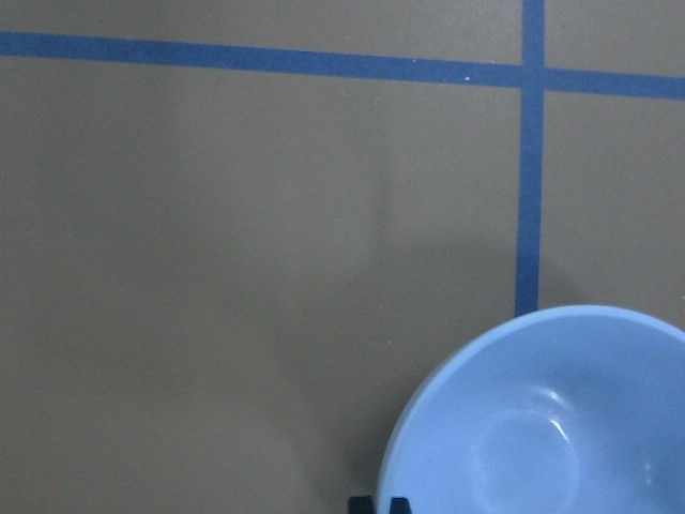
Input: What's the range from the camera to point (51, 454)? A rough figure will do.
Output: 0.20 metres
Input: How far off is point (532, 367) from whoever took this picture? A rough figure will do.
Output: 0.18 metres
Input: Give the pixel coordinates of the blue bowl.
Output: (545, 419)
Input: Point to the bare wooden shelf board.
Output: No bare wooden shelf board visible
